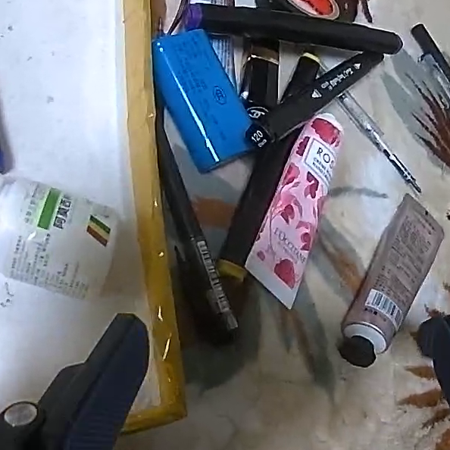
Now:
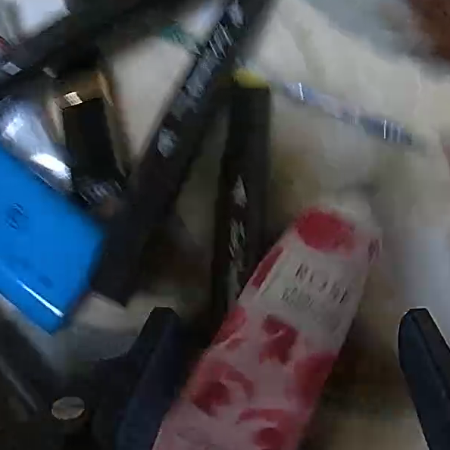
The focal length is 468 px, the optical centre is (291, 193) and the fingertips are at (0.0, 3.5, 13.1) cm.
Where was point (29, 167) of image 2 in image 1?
[228, 76]
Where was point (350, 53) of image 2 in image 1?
[396, 122]
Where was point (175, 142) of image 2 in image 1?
[301, 110]
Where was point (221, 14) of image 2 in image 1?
[343, 66]
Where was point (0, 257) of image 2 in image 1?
[198, 111]
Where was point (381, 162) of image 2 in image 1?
[394, 186]
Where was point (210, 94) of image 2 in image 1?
[324, 99]
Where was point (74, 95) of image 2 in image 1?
[260, 55]
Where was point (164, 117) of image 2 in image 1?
[295, 93]
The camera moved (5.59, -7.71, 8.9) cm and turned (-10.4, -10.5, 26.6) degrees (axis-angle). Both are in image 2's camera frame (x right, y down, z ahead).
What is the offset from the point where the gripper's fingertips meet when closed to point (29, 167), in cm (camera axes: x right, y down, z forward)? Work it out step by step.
Match in image 1: (228, 76)
Lens distortion: too large to triangulate
Estimated depth ≈ 12.5 cm
Right of the camera ≈ -7.9 cm
Down from the camera ≈ -0.8 cm
From the fingertips = (right, down, depth) − fingertips = (-7.9, -0.8, 12.5) − (0.0, 3.5, 13.1) = (-7.9, -4.3, -0.6) cm
Would closing now pinch that exact spot? no
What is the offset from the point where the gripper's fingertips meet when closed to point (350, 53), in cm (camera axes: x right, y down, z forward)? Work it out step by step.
Match in image 1: (396, 122)
Lens distortion: small
Without the rotation = (396, 122) rotated by (10.4, 10.5, -26.6) degrees = (427, -38)
Shift in y = -38 − 53 = -91 px
Pixels from centre = -38 − 193 = -231 px
Depth = (focal length × move down − pixels from centre × move ahead) / shift = (468 × (-7.71) − (-231) × 8.9) / (-91) = (-3608.28 − (-2055.9)) / (-91) = -1552.38 / (-91) = 17.1 cm
Right of the camera ≈ 2.2 cm
Down from the camera ≈ -5.3 cm
From the fingertips = (right, down, depth) − fingertips = (2.2, -5.3, 17.1) − (0.0, 3.5, 13.1) = (2.2, -8.8, 4.0) cm
Would closing now pinch that exact spot? no
